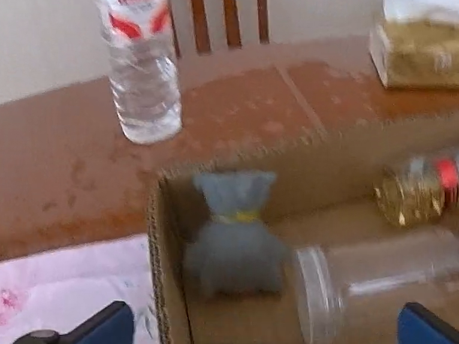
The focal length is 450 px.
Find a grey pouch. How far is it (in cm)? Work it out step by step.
Position in the image: (233, 258)
Opposite edges: (232, 172), (237, 294)
Span in the image = sqrt((237 - 232)**2 + (294 - 172)**2) = 122 px
Physical span ~ 7.0 cm
Distance = focal length * physical span / span in the image = 450 * 7.0 / 122 = 25.8 cm
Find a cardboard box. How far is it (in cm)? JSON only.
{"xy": [323, 192], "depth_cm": 30.8}
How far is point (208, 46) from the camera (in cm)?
112.4
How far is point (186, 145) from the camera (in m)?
0.406
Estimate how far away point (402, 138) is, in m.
0.297
